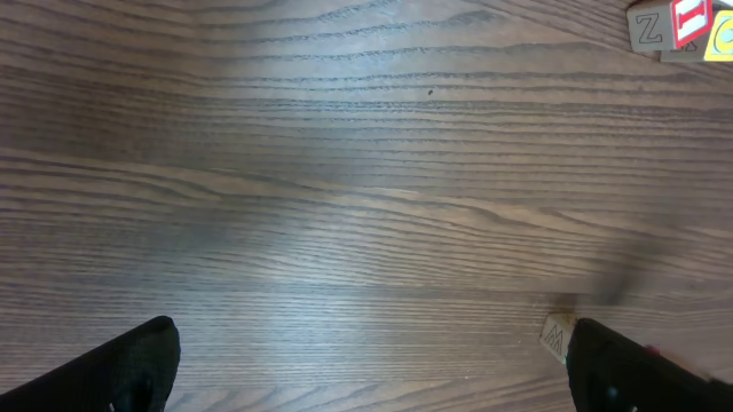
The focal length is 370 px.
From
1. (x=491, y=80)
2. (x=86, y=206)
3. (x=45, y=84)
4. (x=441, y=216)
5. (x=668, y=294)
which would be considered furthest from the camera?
(x=668, y=294)

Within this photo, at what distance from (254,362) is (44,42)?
22.2 centimetres

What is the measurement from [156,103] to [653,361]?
0.23m

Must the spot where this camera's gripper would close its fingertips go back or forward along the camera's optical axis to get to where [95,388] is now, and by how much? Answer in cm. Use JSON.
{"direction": "back", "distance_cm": 2.9}

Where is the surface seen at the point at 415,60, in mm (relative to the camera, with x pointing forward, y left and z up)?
(224, -28, 89)

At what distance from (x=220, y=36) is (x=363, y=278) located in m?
0.17

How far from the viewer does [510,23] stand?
0.23 meters

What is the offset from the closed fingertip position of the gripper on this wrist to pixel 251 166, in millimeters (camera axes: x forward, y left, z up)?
(124, 68, 58)

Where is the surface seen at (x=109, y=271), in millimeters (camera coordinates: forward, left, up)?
(218, 153, -38)

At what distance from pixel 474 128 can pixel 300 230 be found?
5.26 inches

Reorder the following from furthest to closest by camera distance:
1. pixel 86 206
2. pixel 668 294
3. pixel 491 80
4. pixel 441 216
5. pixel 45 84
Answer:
pixel 668 294 > pixel 441 216 > pixel 491 80 > pixel 86 206 > pixel 45 84

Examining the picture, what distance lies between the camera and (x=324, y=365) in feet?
0.93

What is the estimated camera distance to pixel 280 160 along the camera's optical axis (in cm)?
22.3

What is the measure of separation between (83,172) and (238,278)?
104 millimetres

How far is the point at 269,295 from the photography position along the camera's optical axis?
251 mm

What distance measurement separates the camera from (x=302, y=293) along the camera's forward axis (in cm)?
25.7

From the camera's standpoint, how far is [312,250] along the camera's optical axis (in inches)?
9.75

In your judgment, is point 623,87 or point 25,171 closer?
point 25,171

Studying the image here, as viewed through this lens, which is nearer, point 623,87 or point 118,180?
point 118,180

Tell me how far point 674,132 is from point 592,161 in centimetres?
7.8

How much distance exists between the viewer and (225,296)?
242 mm

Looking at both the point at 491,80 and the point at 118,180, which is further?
the point at 491,80

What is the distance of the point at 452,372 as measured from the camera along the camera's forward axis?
0.32 metres

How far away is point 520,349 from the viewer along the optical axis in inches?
13.11

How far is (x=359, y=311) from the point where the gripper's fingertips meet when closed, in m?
0.18

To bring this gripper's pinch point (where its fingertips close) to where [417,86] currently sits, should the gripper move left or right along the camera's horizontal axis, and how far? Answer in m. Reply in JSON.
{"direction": "right", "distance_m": 0.032}

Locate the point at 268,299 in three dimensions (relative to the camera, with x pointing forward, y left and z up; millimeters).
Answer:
(251, 67, -62)
